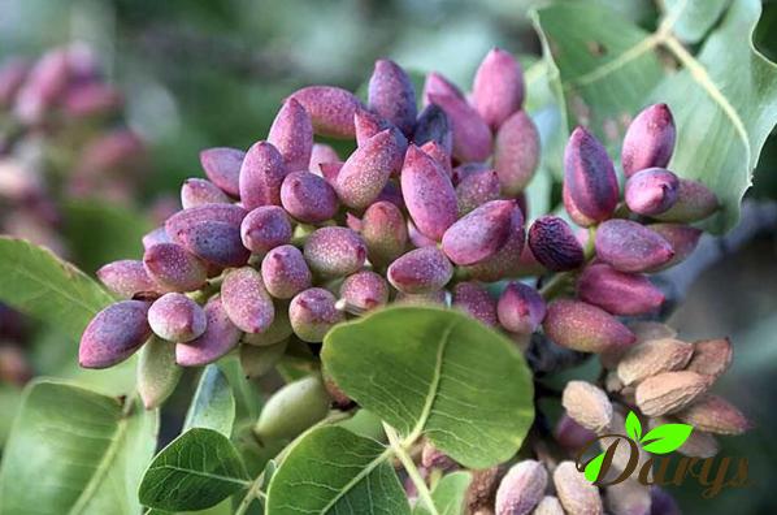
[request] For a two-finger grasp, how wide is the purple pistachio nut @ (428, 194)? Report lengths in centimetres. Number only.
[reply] 1.2
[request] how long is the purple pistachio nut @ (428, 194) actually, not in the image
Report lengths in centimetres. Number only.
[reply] 2.2
